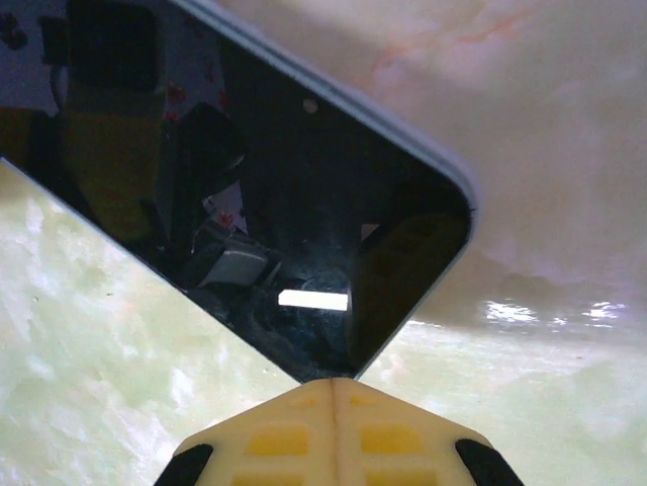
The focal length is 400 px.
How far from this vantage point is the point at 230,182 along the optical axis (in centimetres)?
9.8

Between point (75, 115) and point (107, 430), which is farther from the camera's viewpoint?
point (107, 430)

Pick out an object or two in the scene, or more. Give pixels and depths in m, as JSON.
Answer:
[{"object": "phone", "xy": [254, 181], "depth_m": 0.096}]

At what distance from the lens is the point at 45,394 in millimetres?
188

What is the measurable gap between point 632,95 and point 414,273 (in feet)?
0.186

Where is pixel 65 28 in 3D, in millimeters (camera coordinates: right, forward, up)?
(-67, 100, 55)

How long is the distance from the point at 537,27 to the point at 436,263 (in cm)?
5.4

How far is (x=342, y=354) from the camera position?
0.105m

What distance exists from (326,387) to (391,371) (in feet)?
0.134

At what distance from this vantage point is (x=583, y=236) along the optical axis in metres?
0.090

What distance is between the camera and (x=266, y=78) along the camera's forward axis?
0.289 feet

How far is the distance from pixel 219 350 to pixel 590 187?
12.1 cm

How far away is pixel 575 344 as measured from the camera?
99mm

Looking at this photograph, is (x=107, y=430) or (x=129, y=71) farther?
(x=107, y=430)

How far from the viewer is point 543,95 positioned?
0.273 feet

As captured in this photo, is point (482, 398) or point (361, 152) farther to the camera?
point (482, 398)

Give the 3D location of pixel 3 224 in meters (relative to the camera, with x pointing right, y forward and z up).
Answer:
(-0.128, 0.155, 0.008)

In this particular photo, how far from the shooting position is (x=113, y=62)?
9.8 cm
